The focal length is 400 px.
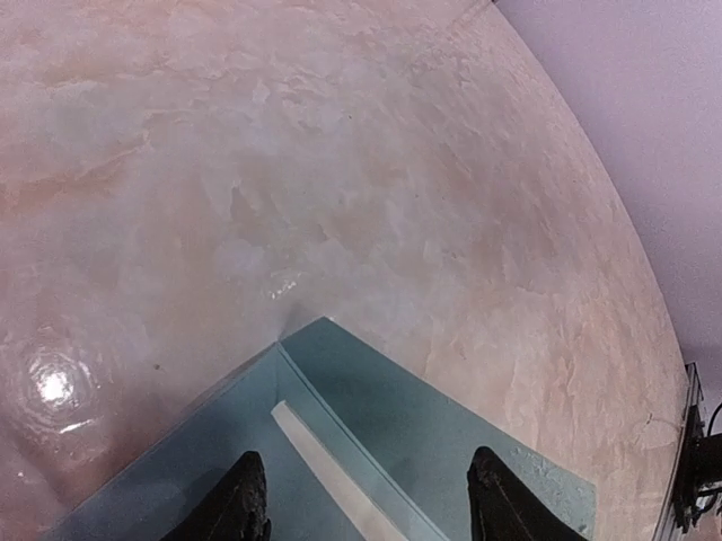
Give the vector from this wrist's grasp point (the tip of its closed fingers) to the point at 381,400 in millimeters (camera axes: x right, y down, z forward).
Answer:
(6, -5, 42)

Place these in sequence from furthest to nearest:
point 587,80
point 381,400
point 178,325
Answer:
point 587,80 > point 381,400 > point 178,325

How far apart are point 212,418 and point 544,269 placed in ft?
0.725

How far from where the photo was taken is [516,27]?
0.579m

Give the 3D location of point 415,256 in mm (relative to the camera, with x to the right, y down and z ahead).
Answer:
(24, -7, 176)

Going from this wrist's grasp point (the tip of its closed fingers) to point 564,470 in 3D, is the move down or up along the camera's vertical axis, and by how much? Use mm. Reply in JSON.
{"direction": "down", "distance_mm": 62}

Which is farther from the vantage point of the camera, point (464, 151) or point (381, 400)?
point (464, 151)

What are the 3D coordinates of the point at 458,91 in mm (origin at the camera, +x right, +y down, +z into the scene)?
(73, -135, 275)

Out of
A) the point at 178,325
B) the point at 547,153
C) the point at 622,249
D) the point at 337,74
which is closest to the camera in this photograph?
the point at 178,325

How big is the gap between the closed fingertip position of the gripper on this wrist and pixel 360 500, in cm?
3.4

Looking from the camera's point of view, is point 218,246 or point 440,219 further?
point 440,219

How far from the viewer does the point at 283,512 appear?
0.102 metres

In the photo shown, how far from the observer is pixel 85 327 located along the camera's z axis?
0.091m

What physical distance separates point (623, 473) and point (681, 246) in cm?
43.3

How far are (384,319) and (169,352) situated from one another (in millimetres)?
80

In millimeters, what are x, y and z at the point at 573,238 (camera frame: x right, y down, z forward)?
(175, -27, 299)

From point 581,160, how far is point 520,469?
1.255ft

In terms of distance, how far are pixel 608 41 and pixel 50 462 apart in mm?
744

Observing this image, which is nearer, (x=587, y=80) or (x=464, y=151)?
(x=464, y=151)

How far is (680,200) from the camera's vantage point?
18.26 inches

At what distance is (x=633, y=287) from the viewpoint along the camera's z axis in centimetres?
36.8

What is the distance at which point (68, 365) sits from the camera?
0.085 meters

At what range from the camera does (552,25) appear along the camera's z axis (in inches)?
20.94

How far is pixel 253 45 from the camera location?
0.168 meters

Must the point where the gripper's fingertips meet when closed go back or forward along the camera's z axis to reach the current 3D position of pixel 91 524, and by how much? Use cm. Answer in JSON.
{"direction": "back", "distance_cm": 2.3}

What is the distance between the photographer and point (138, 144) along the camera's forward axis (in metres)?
0.119

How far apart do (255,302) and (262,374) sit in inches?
0.92
